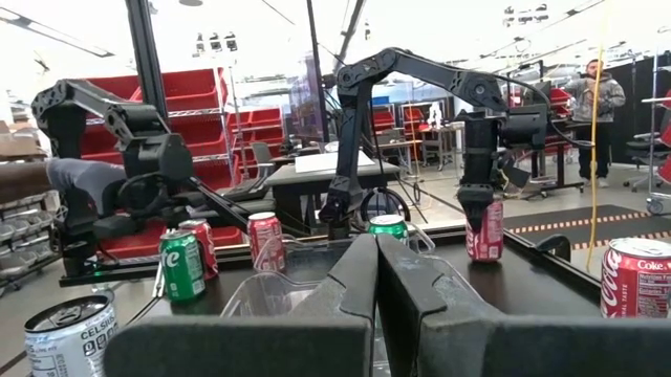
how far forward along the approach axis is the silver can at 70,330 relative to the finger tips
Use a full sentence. Projected onto the approach axis, the distance from the fingertips to the silver can at 70,330 comes to 10.2 centimetres.
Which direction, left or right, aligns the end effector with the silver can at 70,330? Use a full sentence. Relative to my fingers, the silver can at 70,330 is on my left.
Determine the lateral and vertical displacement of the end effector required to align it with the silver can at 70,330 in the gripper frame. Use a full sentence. The in-plane displacement from the gripper axis to the silver can at 70,330 amounts to 21.3 centimetres left and 13.1 centimetres down.
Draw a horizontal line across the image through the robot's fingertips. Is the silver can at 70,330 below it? Yes.
